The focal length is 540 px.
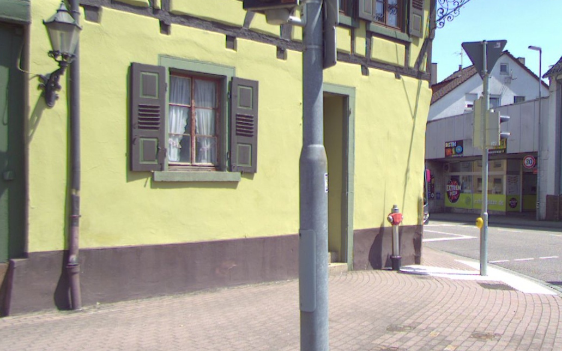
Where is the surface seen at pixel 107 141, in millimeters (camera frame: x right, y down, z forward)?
(-2222, -415, 7177)

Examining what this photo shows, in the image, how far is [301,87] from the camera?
9.08 metres

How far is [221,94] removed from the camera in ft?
27.3

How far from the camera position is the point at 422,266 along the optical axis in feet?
34.1

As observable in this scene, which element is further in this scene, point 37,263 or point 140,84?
point 140,84

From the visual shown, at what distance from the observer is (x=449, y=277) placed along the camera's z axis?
9332 mm

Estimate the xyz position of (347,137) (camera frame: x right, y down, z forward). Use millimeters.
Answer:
(1225, -663, 9796)

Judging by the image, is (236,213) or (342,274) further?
(342,274)

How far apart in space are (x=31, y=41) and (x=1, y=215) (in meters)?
1.99

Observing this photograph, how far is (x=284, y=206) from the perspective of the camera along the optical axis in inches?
350

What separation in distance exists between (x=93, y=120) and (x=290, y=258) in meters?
3.68

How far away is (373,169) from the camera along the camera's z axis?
10.2 meters

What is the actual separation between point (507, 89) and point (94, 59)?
119 feet

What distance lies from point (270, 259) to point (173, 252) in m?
1.68

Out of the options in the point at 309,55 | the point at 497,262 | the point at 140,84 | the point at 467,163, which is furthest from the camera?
the point at 467,163

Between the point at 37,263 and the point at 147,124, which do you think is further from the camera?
the point at 147,124

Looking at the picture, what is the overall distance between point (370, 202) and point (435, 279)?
1.95 m

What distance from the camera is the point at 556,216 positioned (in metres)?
24.4

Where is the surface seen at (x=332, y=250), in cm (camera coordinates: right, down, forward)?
(97, 133, 990)

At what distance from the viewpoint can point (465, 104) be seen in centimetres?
3748

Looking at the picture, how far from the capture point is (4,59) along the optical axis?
6.56 m

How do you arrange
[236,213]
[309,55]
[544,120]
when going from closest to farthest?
1. [309,55]
2. [236,213]
3. [544,120]

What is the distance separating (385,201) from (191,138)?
419 cm
